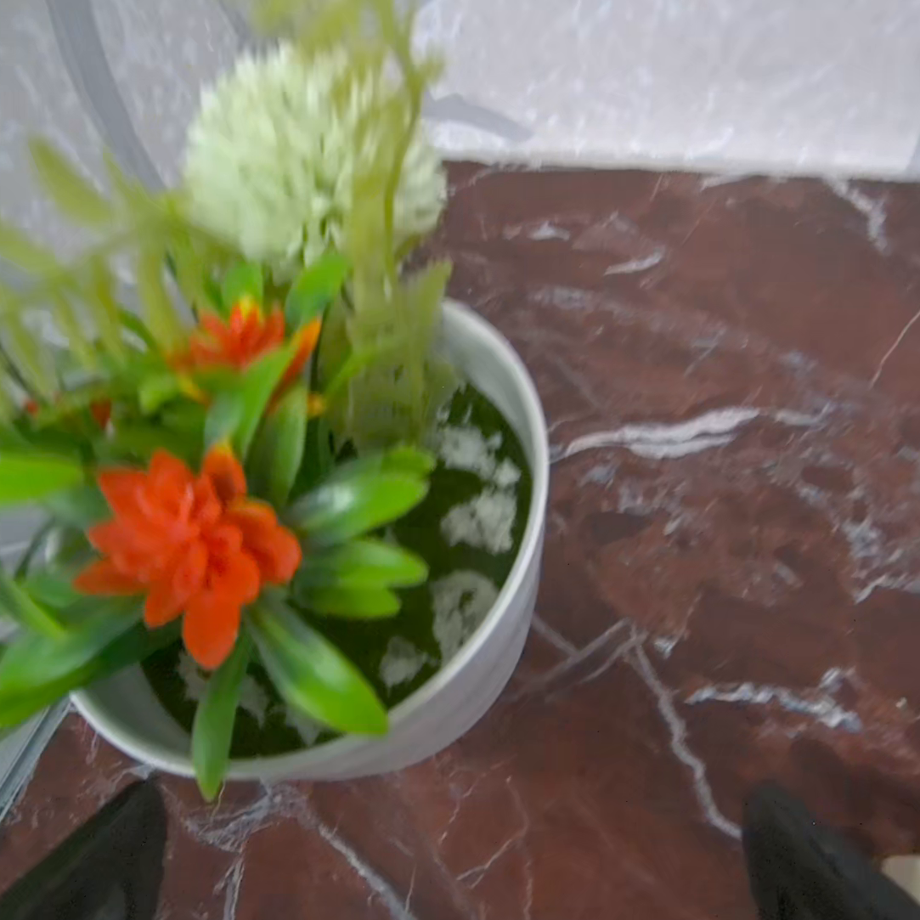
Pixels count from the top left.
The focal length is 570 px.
| finger-to-marble near x=913, y=413 gap | 0.26 m |
